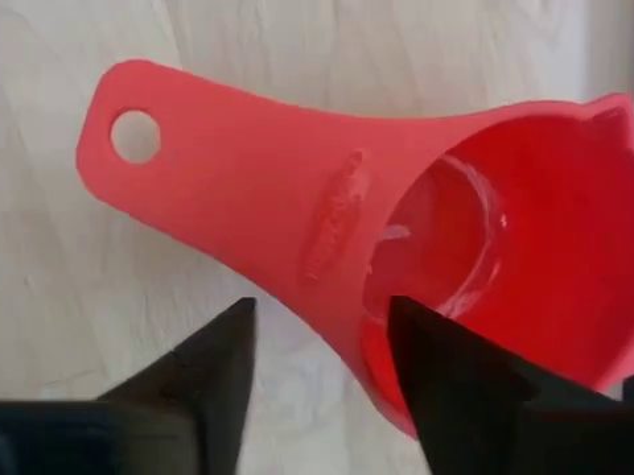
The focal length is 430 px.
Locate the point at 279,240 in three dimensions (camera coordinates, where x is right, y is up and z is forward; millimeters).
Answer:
(-8, -1, 85)

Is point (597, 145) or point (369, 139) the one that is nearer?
point (369, 139)

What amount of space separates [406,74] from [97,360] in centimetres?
13.2

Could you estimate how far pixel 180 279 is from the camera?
0.130 m

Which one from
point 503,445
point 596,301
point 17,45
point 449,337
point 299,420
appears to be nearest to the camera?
point 503,445

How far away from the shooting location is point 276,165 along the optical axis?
0.269 feet

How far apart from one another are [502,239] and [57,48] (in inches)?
5.70

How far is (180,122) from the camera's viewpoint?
3.16 inches

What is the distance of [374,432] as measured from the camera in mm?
167

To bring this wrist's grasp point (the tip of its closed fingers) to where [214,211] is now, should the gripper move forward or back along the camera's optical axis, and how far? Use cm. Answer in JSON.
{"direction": "back", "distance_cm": 2.7}

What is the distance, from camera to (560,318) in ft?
0.434

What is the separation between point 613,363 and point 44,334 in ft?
0.526

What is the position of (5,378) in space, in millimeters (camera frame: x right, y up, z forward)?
(-93, -42, 120)

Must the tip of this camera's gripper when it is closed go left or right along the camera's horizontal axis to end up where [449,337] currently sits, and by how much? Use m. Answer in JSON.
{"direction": "right", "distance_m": 0.024}

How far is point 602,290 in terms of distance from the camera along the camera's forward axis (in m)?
0.124

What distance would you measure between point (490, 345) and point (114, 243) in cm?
10.1

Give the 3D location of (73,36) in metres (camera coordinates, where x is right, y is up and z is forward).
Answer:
(-0.064, 0.053, 0.107)

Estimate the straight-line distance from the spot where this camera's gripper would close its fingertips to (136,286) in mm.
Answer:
59

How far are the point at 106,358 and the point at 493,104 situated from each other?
0.151 m

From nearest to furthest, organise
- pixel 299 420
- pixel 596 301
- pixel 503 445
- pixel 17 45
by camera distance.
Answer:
pixel 503 445
pixel 17 45
pixel 596 301
pixel 299 420

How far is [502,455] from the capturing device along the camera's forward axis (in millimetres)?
63

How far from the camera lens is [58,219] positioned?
115 mm

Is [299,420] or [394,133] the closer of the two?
[394,133]

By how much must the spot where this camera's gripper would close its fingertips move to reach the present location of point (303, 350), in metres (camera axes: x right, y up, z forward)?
(-0.006, -0.020, 0.039)

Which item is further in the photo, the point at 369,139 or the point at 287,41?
the point at 287,41

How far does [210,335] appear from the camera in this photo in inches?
3.12

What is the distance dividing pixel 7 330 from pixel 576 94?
0.201 meters
